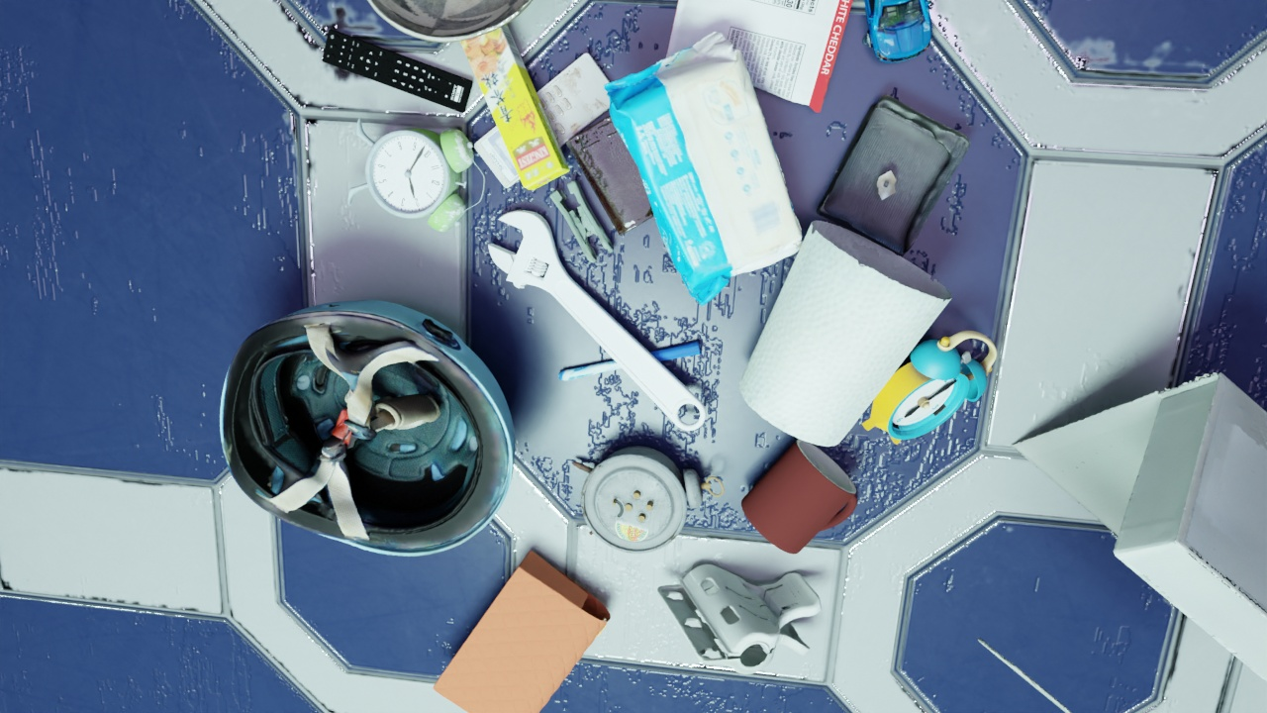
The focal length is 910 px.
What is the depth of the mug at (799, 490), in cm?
87.1
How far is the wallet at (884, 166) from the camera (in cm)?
79.4
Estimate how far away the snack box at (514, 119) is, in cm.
80.7
